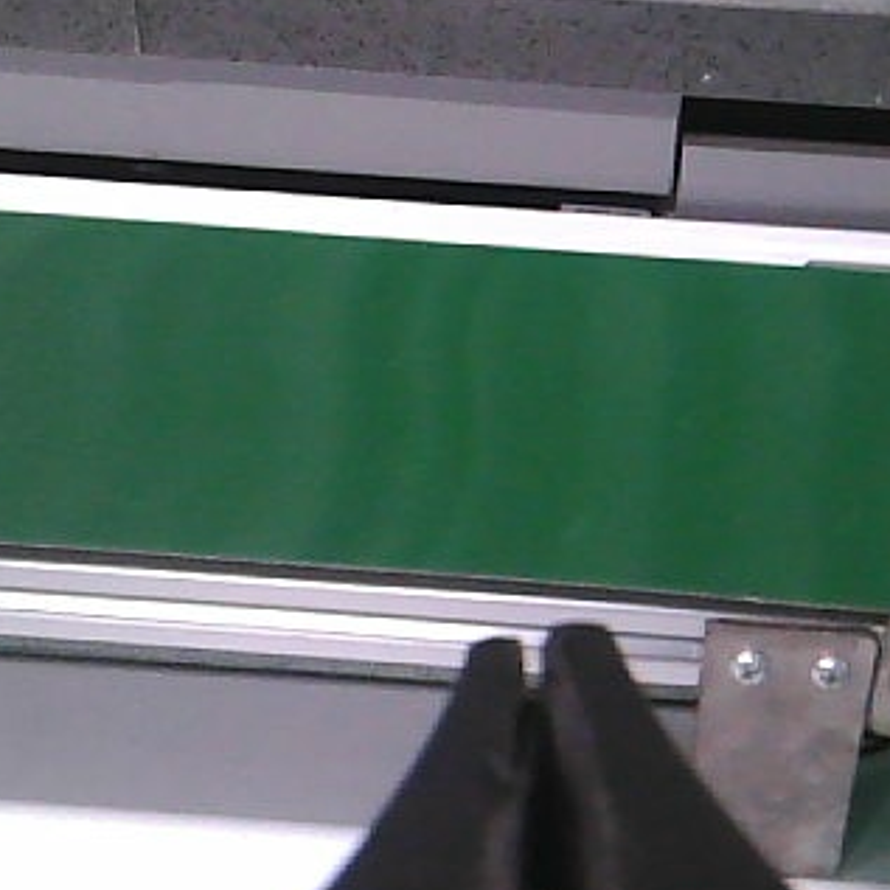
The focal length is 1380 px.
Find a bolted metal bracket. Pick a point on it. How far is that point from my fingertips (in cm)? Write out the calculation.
Where the fingertips would meet: pixel (565, 740), depth ≈ 11.7 cm
Bolted metal bracket: pixel (784, 689), depth ≈ 27.5 cm
Ahead = object depth - fingertip depth = 27.5 - 11.7 = 15.8 cm
Right of the fingertips ≈ 4.8 cm
Down from the fingertips ≈ 3.3 cm
Straight-line distance = √(ahead² + right² + down²) = √(15.8² + 4.8² + 3.3²) = 16.8 cm
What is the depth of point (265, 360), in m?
0.34
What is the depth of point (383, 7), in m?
0.54
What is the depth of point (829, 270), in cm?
39.4
